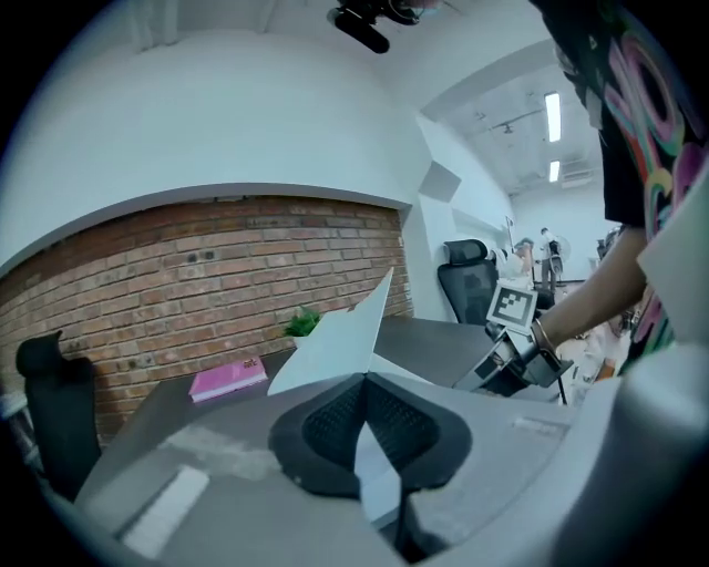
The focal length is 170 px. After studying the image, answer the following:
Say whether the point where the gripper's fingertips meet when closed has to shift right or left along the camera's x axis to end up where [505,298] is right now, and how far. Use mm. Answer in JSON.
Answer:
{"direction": "right", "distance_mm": 210}

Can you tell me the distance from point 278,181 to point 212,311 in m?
0.56

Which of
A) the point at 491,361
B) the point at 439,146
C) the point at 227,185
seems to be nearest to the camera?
the point at 491,361

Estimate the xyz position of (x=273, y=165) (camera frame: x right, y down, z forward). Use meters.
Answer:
(-0.329, -0.473, 0.514)

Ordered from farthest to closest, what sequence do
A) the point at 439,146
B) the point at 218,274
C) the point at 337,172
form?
the point at 439,146 → the point at 337,172 → the point at 218,274

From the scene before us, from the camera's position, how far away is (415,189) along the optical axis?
34.96 inches

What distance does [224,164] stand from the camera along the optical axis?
41.6cm

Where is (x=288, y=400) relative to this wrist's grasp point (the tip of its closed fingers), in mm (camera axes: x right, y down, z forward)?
(-42, 2, -41)

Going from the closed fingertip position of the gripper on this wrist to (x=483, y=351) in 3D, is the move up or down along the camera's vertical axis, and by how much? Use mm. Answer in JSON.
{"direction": "down", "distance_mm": 130}

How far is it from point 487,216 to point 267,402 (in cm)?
256.9

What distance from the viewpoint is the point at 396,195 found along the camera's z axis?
2.832 ft

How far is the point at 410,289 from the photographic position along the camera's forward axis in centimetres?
108.0

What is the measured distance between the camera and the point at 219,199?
517 mm

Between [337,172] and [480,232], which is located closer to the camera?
[337,172]

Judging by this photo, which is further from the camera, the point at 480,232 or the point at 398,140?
the point at 480,232

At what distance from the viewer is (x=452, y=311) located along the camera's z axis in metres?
0.95

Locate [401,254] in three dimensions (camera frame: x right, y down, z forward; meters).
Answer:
(0.277, -0.223, 1.051)

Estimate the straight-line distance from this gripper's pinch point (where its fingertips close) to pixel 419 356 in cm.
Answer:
42.7

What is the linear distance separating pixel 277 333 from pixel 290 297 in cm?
16.5

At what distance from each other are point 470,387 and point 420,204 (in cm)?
97.3

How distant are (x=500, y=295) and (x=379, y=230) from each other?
0.83 meters

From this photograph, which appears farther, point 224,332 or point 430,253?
point 430,253

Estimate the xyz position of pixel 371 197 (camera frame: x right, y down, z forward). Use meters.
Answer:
(0.066, -0.467, 0.793)

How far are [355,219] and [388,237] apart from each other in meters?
0.24

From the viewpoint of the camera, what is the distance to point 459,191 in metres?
1.31

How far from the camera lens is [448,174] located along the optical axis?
0.86 metres

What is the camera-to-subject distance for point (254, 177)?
480 mm
